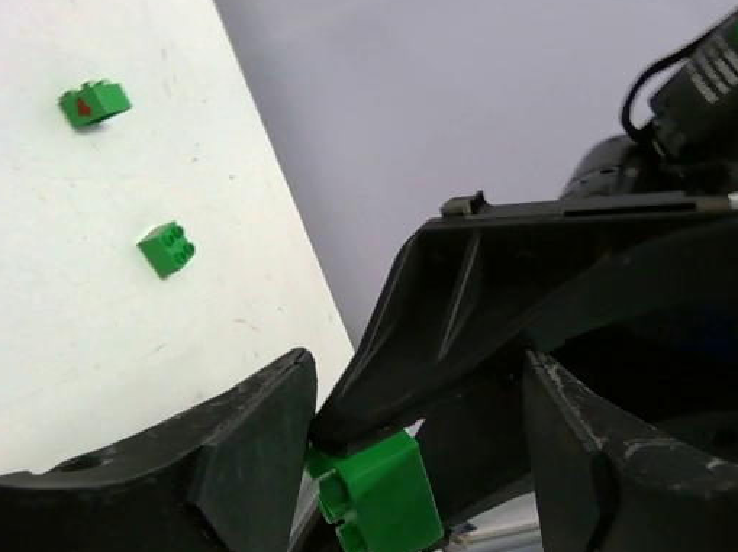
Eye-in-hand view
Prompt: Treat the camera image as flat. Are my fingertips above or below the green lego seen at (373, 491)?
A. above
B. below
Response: A.

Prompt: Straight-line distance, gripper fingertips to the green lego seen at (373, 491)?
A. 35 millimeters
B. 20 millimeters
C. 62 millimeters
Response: A.

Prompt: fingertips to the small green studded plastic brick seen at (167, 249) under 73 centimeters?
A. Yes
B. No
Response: A.

